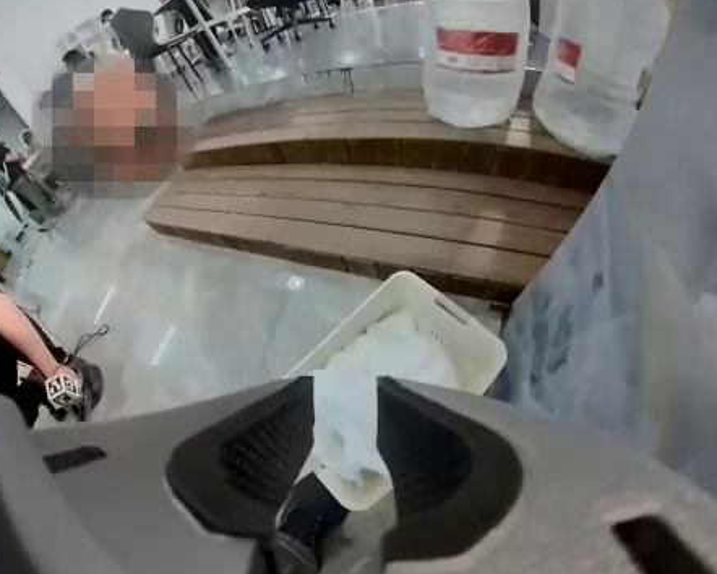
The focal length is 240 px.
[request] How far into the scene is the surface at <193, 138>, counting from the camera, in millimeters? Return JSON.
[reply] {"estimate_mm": 956}
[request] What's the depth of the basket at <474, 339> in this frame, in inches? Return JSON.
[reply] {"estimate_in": 17.5}
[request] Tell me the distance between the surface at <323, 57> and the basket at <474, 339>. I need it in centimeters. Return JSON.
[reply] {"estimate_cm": 134.9}
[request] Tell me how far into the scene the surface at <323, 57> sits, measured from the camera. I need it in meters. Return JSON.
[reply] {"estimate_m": 0.885}
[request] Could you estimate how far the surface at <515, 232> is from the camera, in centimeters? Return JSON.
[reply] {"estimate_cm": 52.1}
